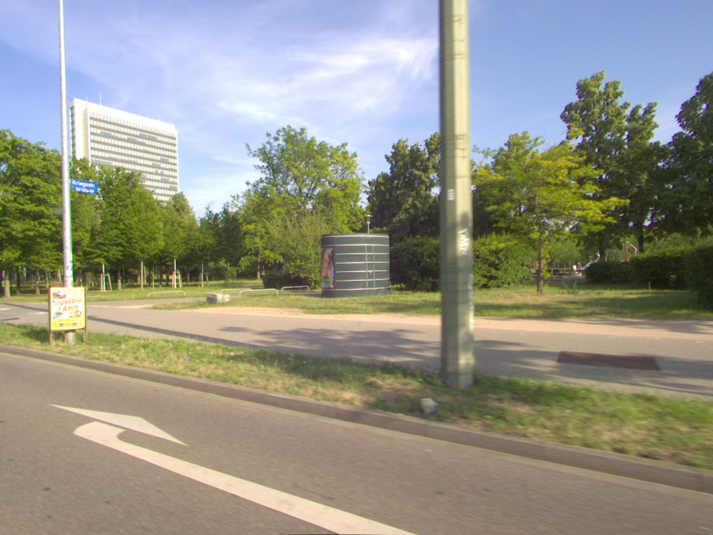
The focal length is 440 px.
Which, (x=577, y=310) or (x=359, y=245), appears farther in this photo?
(x=359, y=245)

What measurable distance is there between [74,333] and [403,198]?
37408mm

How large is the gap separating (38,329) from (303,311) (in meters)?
7.31

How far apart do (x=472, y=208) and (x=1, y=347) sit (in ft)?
31.0

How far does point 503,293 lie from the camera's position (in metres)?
21.4

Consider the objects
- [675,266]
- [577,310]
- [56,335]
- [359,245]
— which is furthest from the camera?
[675,266]

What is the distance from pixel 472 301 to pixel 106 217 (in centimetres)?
3108

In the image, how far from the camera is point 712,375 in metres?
5.87

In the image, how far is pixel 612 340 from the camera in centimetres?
819

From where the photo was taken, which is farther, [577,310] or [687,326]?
[577,310]

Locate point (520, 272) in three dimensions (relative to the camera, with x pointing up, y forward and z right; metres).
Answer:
(-0.30, 25.43, 9.24)

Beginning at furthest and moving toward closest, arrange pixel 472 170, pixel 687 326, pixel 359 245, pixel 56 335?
pixel 359 245 > pixel 687 326 > pixel 56 335 > pixel 472 170

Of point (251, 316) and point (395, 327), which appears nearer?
point (395, 327)

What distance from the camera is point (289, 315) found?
12848 millimetres

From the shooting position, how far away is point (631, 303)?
14808 millimetres

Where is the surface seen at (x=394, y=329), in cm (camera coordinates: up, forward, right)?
(-134, 990, 85)

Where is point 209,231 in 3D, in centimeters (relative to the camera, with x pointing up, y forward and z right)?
(330, 4069, -1393)

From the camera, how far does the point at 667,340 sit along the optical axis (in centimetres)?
813

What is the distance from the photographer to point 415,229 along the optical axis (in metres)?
47.5

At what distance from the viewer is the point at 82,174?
88.5 feet

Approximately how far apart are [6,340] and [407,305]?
37.1 ft

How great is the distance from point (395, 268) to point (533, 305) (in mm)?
9481

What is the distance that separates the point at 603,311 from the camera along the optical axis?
13270mm
